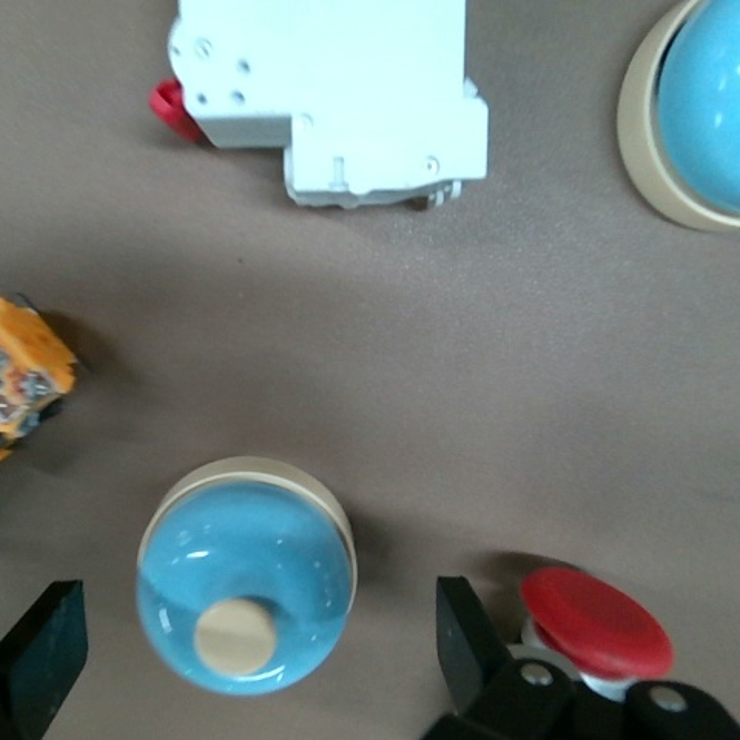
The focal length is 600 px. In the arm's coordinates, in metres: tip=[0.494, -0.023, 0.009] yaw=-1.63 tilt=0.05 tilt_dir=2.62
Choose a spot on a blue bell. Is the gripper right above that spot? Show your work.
Blue bell: pixel (247, 574)
Spot straight below the gripper: (260, 589)
Error right in the picture ≈ -0.002 m
Error up in the picture ≈ 0.013 m
Picture right, in the arm's axes = (cos(yaw), sin(yaw)) = (cos(-1.63), sin(-1.63)) = (-0.059, -0.998)
Picture up, in the arm's axes = (-sin(yaw), cos(yaw)) = (0.998, -0.059)
Move = error right × picture right + error up × picture up = -0.002 × (-0.059, -0.998) + 0.013 × (0.998, -0.059) = (0.013, 0.001) m
Goal = tip + move = (0.494, -0.023) + (0.013, 0.001) = (0.507, -0.022) m
Distance to move = √(0.013² + 0.001²) = 0.013 m
Lined up (within 0.02 m)? 0.013 < 0.02, so yes
